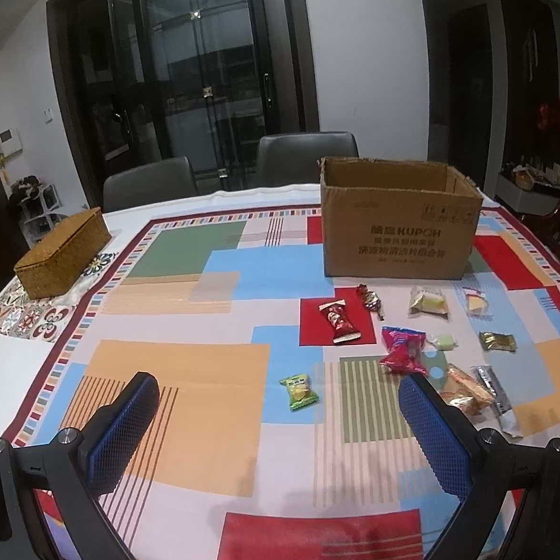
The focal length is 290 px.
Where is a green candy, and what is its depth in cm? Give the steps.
Position in the image: (299, 392)
Edges: (293, 375), (306, 407)
Size in the image = sqrt((306 - 293)**2 + (407 - 375)**2) = 35 px
Real size ~ 3.7 cm
Depth = focal length * real size / size in the image = 290 * 3.7 / 35 = 30.7 cm
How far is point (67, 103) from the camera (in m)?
1.198
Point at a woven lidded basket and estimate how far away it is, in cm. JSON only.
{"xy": [62, 259], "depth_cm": 51.0}
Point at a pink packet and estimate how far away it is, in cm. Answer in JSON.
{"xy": [403, 351], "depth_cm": 28.9}
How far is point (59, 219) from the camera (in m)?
1.583
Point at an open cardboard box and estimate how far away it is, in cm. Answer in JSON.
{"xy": [399, 235], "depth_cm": 38.1}
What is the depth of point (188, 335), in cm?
39.0
